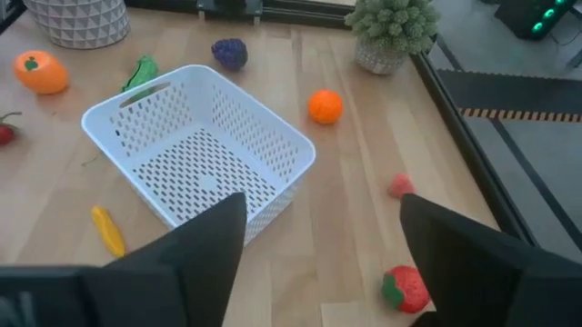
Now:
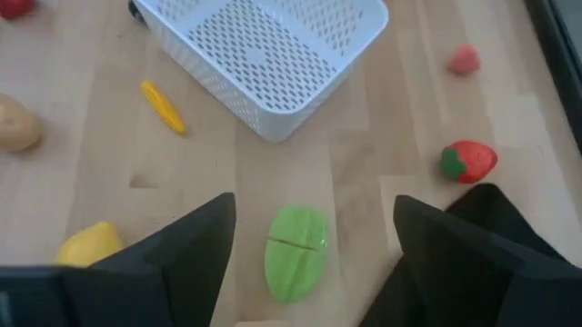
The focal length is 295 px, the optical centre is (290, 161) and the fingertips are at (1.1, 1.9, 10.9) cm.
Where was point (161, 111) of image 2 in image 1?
[104, 236]
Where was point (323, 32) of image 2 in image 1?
[270, 162]
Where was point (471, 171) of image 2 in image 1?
[409, 299]
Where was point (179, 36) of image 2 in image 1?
[123, 171]
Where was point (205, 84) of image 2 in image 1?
[152, 210]
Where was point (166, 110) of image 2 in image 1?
[109, 235]
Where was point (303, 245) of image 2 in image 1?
out of view
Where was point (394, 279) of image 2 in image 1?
out of view
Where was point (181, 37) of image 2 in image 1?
[124, 172]
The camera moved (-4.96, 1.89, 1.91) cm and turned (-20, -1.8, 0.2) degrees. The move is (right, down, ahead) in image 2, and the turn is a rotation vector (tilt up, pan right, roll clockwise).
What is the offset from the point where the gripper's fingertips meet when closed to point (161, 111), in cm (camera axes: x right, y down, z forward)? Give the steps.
Match in image 1: (104, 236)
Lens distortion: small
With the camera's turn undone = (104, 236) rotated by (20, 1.8, -0.2) degrees = (121, 132)
Shift in x = 121 - 161 = -40 px
Pixels from centre = 121 - 290 = -169 px
Depth = (focal length * move right - pixels from centre * move ahead) / shift = (295 * (-4.96) - (-169) * 1.91) / (-40) = (-1463.2 - (-322.79)) / (-40) = -1140.41 / (-40) = 28.5 cm
Right of the camera = (x - centre x) * depth / focal length = (161 - 290) * 28.5 / 295 = -12.5 cm
Down from the camera = (y - centre y) * depth / focal length = (111 - 161) * 28.5 / 295 = -4.8 cm
Offset = (right, down, depth) - fingertips = (-12.5, -4.8, 28.5) - (1.1, 1.9, 10.9) = (-13.6, -6.7, 17.6) cm
Would closing now pinch that exact spot? no
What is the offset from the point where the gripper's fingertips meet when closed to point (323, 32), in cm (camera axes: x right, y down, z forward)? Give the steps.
Match in image 1: (270, 162)
Lens distortion: small
With the camera's turn undone = (270, 162) rotated by (20, 1.8, -0.2) degrees = (278, 55)
Shift in x = 278 - 323 = -45 px
Pixels from centre = 278 - 290 = -12 px
Depth = (focal length * move right - pixels from centre * move ahead) / shift = (295 * (-4.96) - (-12) * 1.91) / (-45) = (-1463.2 - (-22.92)) / (-45) = -1440.28 / (-45) = 32.0 cm
Right of the camera = (x - centre x) * depth / focal length = (323 - 290) * 32.0 / 295 = 3.6 cm
Down from the camera = (y - centre y) * depth / focal length = (32 - 161) * 32.0 / 295 = -14.0 cm
Offset = (right, down, depth) - fingertips = (3.6, -14.0, 32.0) - (1.1, 1.9, 10.9) = (2.5, -15.9, 21.1) cm
Would closing now pinch that exact spot? no
